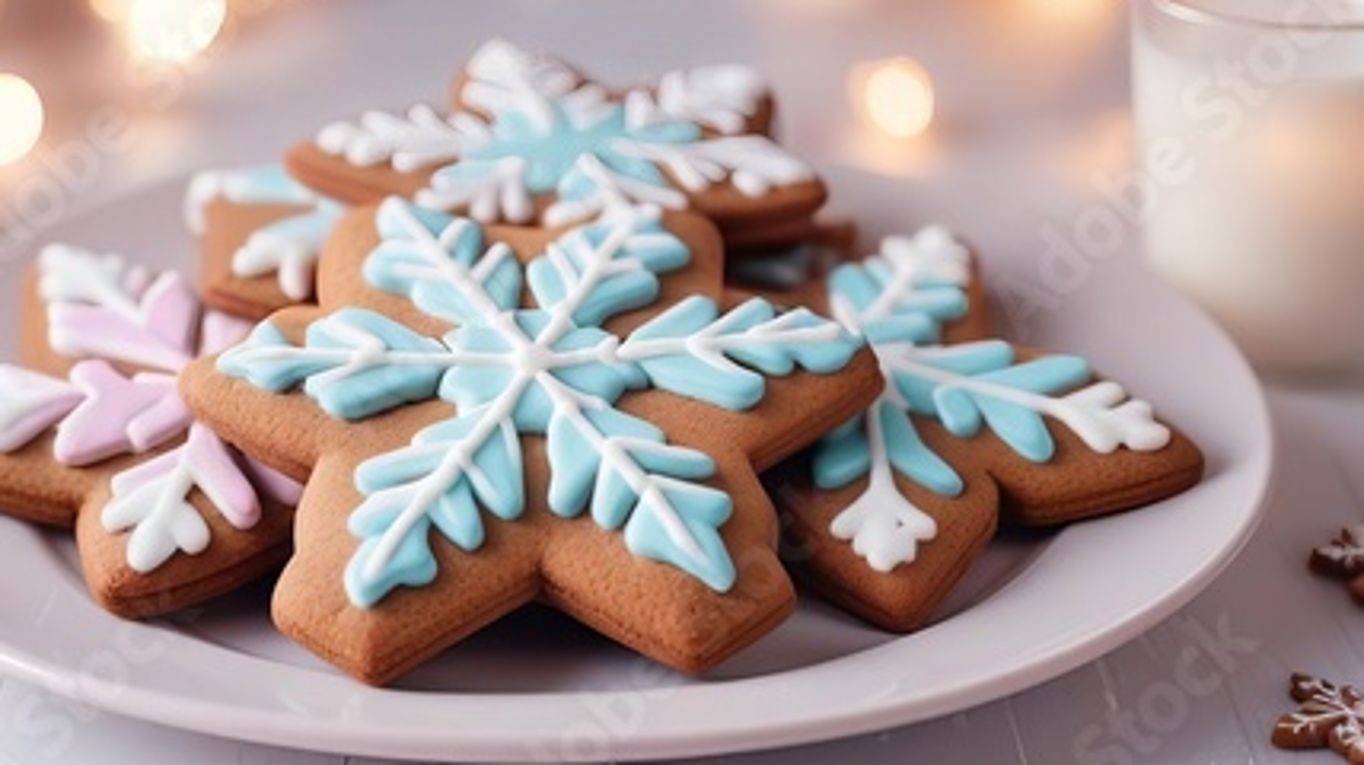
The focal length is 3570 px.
Looking at this photo, is the spot at pixel (256,30) or the white plate at (556,658) farther from where the picture was taken? Tell me briefly.
=> The spot at pixel (256,30).
Can you tell how far the snowflake-shaped cookie at (530,435) is from the camera? Answer in a sentence.
=> It's roughly 23.5 inches from the lens.
Tell me the distance from the viewpoint to the spot at pixel (1030,505). Answer in a sentence.
=> The spot at pixel (1030,505) sits about 24.2 inches away.
Find the depth of the spot at pixel (256,250). Answer in a sentence.
=> It's 26.3 inches away.
